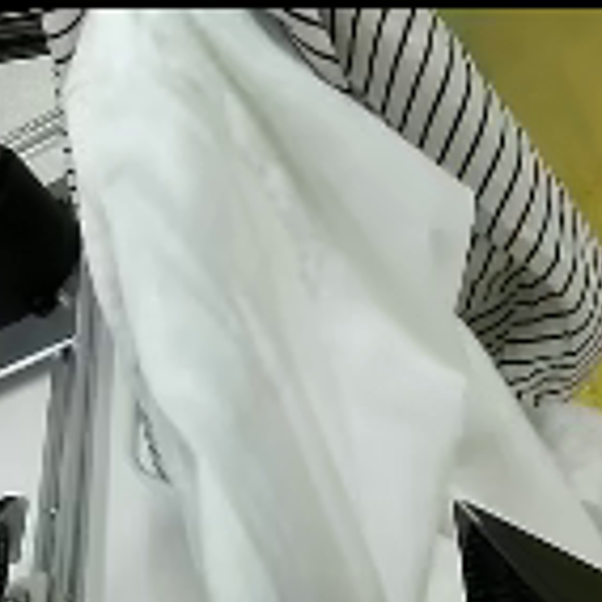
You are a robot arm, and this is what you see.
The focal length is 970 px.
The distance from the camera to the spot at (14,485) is 52.9 cm.
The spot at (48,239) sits 61.7 cm from the camera.
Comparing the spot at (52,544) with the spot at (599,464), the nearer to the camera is the spot at (599,464).
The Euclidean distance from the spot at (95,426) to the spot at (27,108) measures 43.0 cm.
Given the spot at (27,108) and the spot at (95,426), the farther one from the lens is the spot at (27,108).
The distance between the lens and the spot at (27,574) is 47.6 cm.
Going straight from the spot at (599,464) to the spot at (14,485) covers 31.9 cm.
